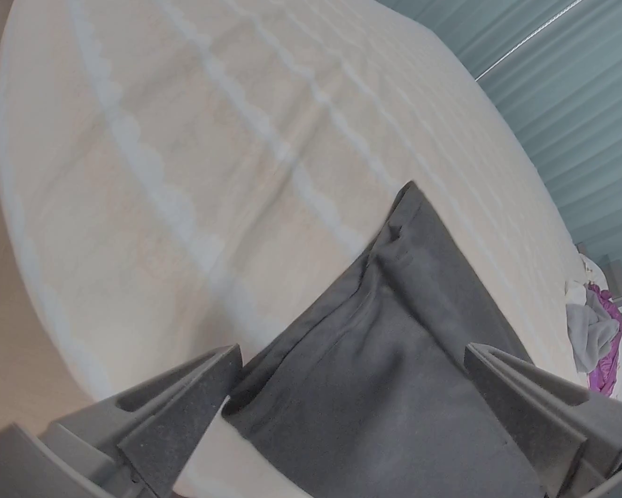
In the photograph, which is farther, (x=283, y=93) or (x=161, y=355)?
(x=283, y=93)

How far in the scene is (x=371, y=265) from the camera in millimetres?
152

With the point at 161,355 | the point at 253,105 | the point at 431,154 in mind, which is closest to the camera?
the point at 161,355

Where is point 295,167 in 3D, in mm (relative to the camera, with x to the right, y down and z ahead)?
(-11, -52, 154)

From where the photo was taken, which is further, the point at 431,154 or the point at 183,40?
the point at 431,154

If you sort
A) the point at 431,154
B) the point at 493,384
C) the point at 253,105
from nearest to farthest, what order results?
the point at 493,384, the point at 253,105, the point at 431,154

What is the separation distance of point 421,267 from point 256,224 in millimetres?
119

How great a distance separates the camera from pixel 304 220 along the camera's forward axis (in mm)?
145

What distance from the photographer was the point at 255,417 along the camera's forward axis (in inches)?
3.79

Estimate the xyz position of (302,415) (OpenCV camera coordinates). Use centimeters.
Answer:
(-0.6, 7.7, 10.2)

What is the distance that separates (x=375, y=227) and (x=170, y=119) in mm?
150

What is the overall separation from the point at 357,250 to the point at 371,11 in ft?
2.135

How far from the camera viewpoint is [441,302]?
0.535 ft

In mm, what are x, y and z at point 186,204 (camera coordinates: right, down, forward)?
(-63, -21, 117)

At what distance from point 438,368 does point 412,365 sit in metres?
0.028

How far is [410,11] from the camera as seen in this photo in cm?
107.6

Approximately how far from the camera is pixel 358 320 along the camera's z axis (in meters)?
0.132

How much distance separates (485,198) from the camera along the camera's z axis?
300 millimetres

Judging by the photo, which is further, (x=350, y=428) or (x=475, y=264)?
(x=475, y=264)

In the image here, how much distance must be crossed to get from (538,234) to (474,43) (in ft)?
4.523

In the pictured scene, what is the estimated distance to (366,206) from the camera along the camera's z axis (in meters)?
0.174

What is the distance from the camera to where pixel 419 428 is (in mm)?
121

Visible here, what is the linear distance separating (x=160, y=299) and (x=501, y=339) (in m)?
0.269
